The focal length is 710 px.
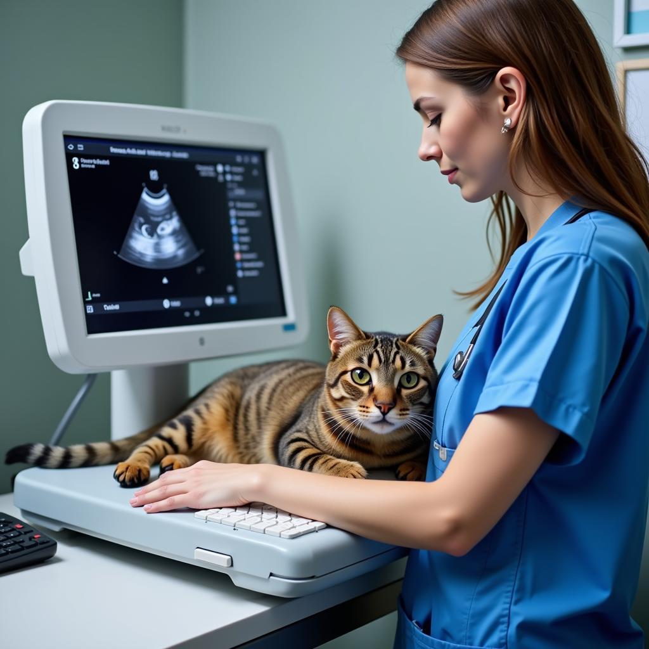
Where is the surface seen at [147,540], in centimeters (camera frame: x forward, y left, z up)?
(96, 24, -29)

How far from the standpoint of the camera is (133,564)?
1.00m

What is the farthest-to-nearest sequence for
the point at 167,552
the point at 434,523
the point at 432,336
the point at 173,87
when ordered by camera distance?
the point at 173,87 > the point at 432,336 > the point at 167,552 > the point at 434,523

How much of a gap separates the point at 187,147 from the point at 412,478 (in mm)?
751

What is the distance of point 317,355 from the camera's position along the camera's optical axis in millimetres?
1720

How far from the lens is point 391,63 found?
152 centimetres

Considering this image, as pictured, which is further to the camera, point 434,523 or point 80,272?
point 80,272

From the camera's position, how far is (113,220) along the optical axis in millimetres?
1233

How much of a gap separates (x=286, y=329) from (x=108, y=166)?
1.56 ft

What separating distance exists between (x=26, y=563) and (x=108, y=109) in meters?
0.75

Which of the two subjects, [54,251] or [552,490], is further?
[54,251]

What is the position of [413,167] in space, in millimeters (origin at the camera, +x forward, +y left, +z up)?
(1515, -189, 333)

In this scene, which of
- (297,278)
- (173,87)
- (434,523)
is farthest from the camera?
(173,87)

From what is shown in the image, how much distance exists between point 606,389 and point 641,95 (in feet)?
2.14

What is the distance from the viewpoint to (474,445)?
2.51 ft

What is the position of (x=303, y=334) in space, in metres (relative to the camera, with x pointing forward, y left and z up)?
(1.50, 0.04, -0.02)

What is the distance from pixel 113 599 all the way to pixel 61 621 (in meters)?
0.07

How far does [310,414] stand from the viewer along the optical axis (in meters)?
1.20

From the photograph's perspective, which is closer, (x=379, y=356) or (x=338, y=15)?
(x=379, y=356)

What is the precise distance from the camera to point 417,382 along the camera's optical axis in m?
1.08

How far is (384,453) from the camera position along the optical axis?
3.70 feet

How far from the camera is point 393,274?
5.13 feet

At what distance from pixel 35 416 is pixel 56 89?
2.42ft
